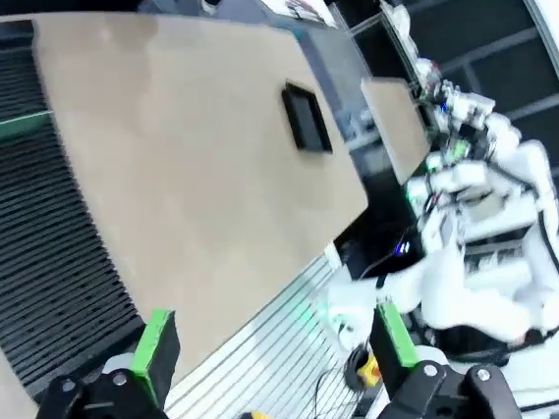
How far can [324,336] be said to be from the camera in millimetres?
989

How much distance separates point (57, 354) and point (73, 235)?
14.1 centimetres

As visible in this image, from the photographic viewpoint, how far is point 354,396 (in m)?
1.017

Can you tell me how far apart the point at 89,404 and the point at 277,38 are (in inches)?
40.88

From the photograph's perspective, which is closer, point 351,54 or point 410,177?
point 410,177

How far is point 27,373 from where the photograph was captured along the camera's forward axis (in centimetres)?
27.9

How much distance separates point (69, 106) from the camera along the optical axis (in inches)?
16.95

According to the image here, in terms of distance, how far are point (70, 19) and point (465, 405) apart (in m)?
0.658

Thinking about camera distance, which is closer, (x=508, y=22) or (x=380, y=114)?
(x=380, y=114)

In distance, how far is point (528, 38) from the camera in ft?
10.635

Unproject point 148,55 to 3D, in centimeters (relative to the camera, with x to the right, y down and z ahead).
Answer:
(-23.4, -27.8, 57.2)

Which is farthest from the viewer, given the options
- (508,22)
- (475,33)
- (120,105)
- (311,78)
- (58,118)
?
(475,33)

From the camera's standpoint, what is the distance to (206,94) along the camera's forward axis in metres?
0.663

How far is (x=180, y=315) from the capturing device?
19.13 inches

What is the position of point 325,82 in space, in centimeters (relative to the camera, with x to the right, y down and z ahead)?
(48.1, -132.1, 354.0)

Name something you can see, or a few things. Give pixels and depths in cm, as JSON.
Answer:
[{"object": "tray", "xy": [307, 117], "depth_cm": 92.7}, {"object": "PCB", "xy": [7, 130], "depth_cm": 32.9}, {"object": "rack", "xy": [31, 250], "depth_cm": 32.8}]

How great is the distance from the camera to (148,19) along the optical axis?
0.591 metres

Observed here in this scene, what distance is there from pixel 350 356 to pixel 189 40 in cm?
98.8
